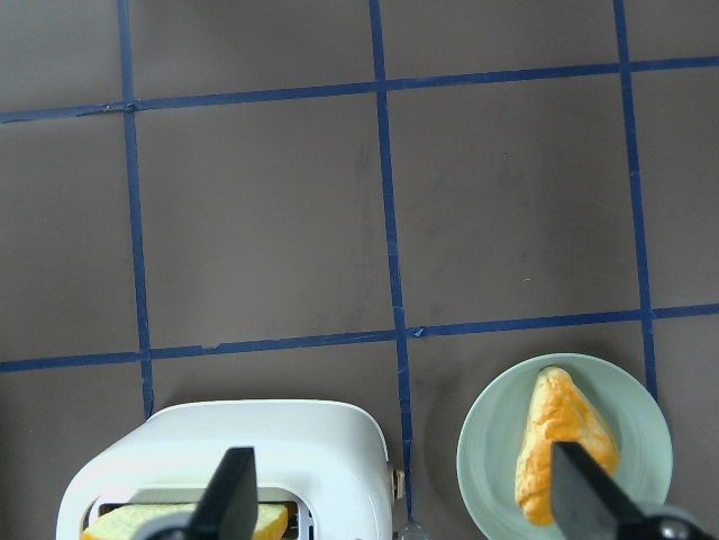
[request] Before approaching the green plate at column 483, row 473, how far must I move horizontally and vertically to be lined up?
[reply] Right: 4.0 in; down: 6.5 in
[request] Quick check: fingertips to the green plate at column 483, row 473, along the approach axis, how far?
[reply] About 12.6 in
